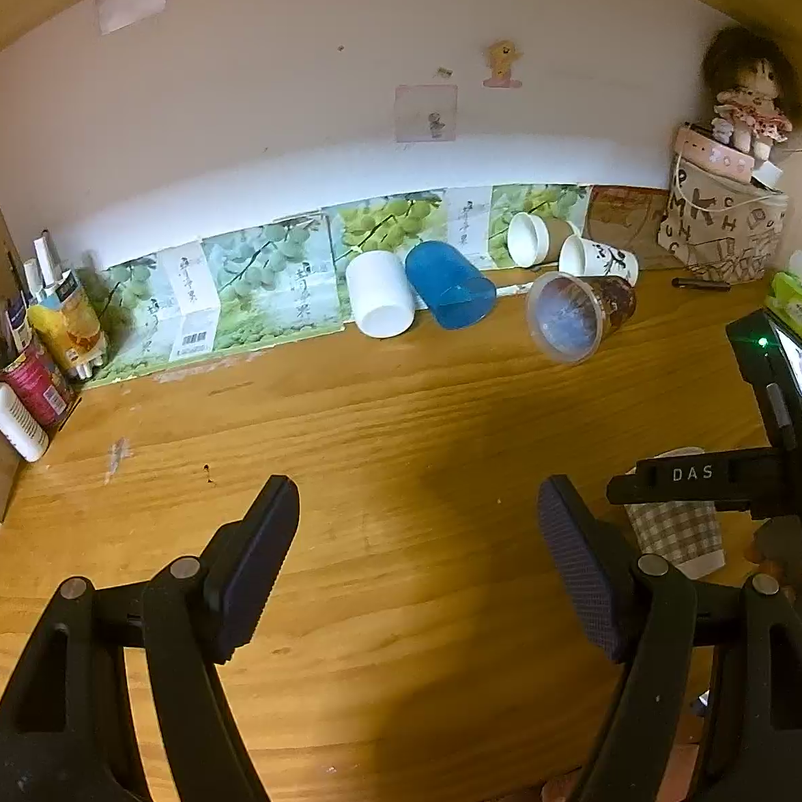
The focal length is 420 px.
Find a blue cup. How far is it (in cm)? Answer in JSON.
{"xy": [452, 288], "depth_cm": 41.4}
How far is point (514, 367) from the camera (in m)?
0.399
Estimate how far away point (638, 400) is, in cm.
36.0
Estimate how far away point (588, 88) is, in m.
0.414
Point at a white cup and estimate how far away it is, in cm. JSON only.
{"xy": [380, 294], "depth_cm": 41.2}
